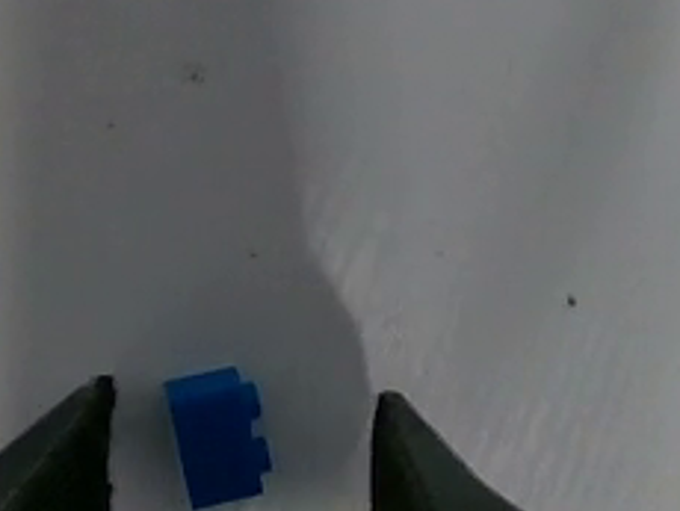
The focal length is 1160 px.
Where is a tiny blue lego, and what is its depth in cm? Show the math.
Pixel: (211, 409)
Opposite edges: (208, 374), (235, 501)
Size in the image = sqrt((235 - 208)**2 + (501 - 374)**2) = 130 px
True size ~ 1.7 cm
Distance = focal length * true size / size in the image = 1160 * 1.7 / 130 = 15.2 cm
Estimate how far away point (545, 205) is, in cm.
15.6
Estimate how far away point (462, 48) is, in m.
0.149
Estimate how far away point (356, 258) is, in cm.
15.4
